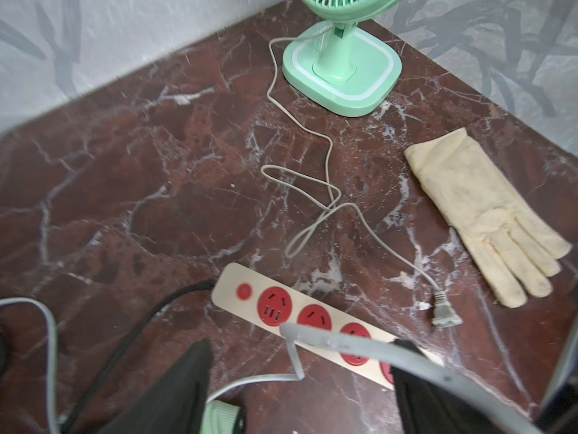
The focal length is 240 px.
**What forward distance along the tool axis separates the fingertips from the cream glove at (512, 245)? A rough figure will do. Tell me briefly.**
Around 0.22 m forward.

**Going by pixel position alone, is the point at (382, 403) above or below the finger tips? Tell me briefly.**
In the photo, the point at (382, 403) is below the finger tips.

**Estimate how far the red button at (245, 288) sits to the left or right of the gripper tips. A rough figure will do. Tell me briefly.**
0.06 m left, roughly.

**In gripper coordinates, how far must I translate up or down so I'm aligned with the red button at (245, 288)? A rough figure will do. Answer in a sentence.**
The TCP, moving up or down in the tool frame to center on the red button at (245, 288), needs to go 0.09 m down.

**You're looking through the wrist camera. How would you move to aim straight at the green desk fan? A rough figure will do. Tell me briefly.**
Roughly 0.07 m right and 0.11 m up.

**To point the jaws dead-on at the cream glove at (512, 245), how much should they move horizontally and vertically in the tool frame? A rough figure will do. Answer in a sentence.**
Move the gripper 0.29 m right and 0.09 m down.

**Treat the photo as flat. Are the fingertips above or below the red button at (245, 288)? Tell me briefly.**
In the photo, the fingertips are below the red button at (245, 288).

